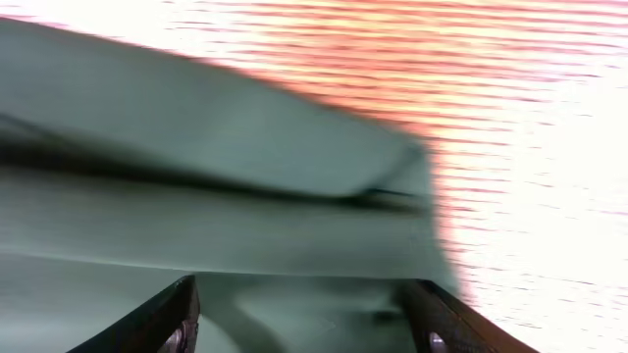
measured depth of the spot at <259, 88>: 3.4 in
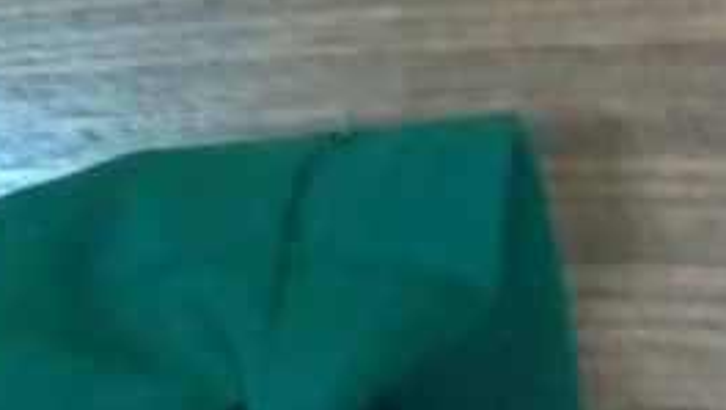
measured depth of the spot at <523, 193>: 4.3 in
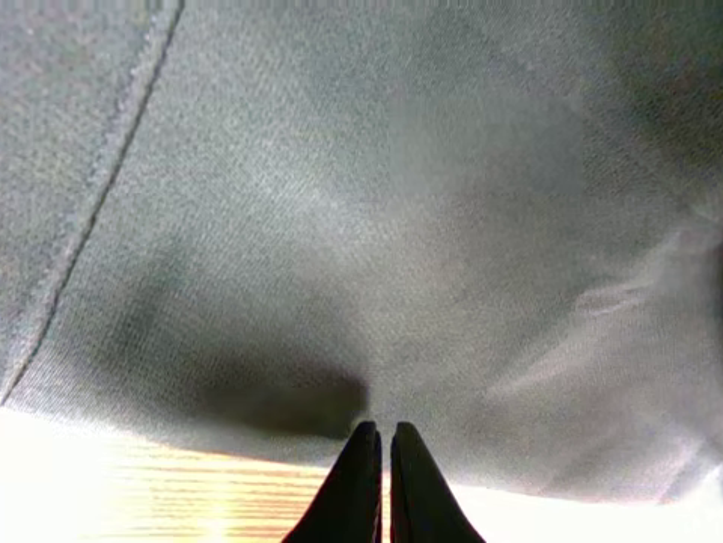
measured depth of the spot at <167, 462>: 5.7 in
